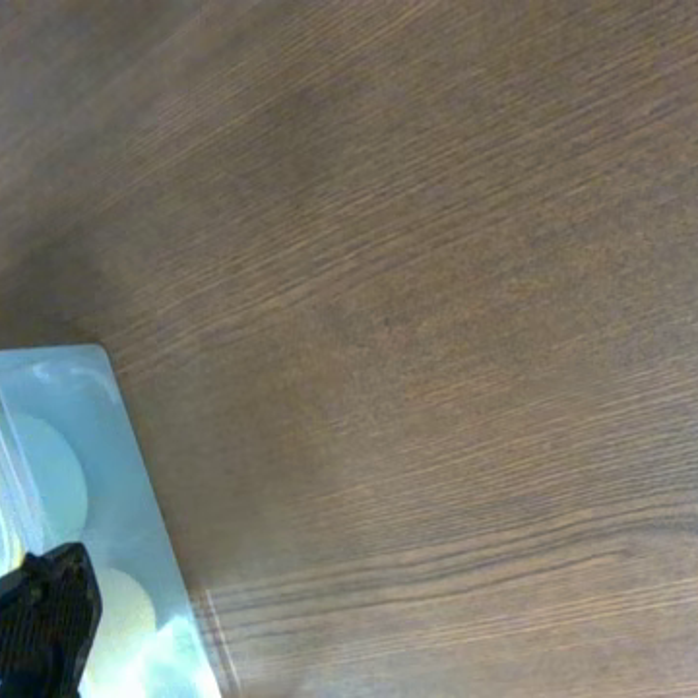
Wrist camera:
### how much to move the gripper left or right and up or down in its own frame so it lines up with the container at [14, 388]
0.196 m left, then 0.079 m down.

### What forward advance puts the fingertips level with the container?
Approx. 0.205 m.

